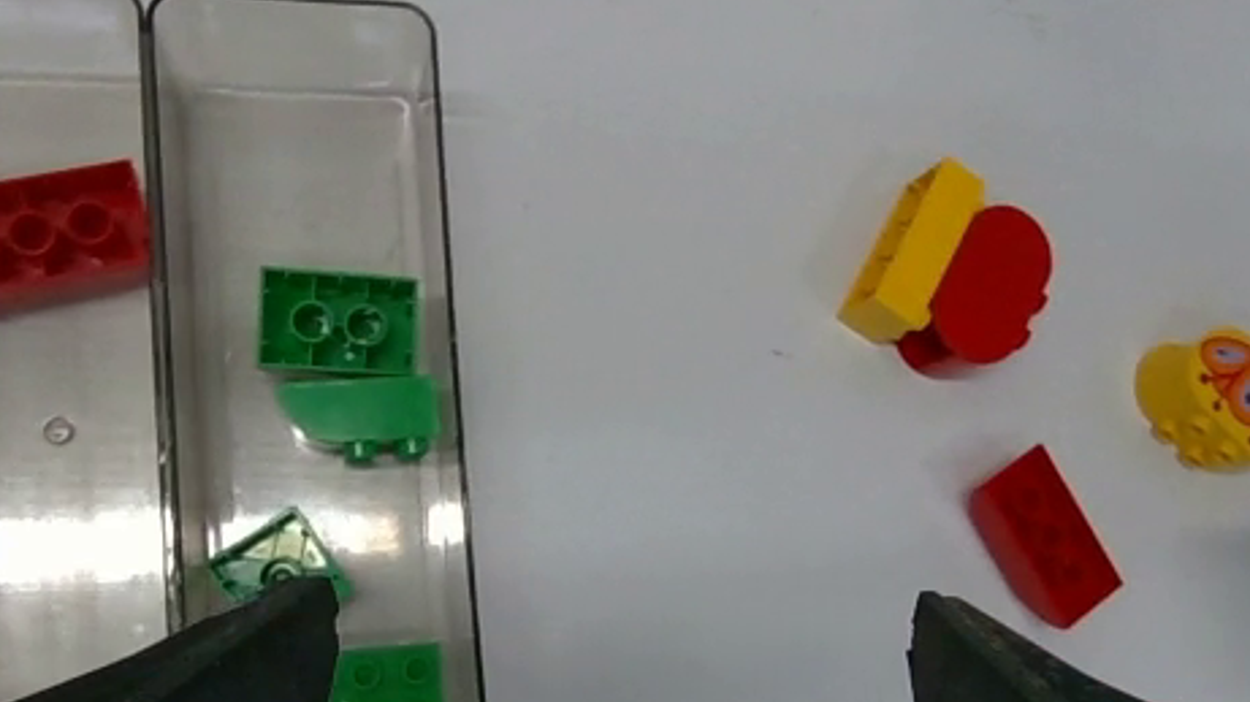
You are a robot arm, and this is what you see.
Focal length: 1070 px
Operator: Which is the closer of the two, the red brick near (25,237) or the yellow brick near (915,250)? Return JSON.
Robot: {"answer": "red brick"}
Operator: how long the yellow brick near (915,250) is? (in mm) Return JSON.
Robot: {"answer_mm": 71}
